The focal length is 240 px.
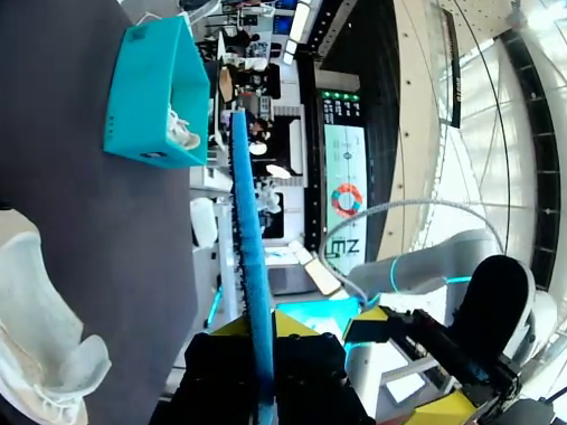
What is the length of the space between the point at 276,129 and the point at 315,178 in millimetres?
1886

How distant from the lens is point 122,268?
1.342 feet

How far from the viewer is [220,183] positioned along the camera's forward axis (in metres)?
3.656

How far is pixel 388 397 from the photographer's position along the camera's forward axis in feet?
6.677

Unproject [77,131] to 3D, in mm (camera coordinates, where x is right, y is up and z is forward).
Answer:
(-327, 136, 255)

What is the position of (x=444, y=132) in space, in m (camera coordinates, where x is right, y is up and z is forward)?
(3.705, 1.842, 4.277)

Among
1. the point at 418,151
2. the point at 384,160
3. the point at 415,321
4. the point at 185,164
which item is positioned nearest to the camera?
the point at 415,321

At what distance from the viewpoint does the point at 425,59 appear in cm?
408.6

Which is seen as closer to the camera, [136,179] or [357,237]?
[136,179]

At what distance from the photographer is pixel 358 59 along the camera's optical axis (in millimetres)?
6190

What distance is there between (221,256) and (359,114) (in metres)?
6.434

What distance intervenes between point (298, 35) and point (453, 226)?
6.845m

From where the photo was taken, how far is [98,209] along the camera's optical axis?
0.335 m

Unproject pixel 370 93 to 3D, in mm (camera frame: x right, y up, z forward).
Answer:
(2584, 3474, 5963)

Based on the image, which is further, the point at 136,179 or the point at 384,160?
the point at 384,160

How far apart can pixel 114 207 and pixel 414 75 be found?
6.419 metres

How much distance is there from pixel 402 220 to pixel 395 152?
176.4cm

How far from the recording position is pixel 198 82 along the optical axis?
2.181 ft

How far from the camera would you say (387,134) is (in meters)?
5.719

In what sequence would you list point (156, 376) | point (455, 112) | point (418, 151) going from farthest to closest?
point (418, 151), point (455, 112), point (156, 376)

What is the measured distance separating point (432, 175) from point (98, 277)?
599.7cm

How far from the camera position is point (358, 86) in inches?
260.40

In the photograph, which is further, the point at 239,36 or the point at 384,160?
the point at 384,160
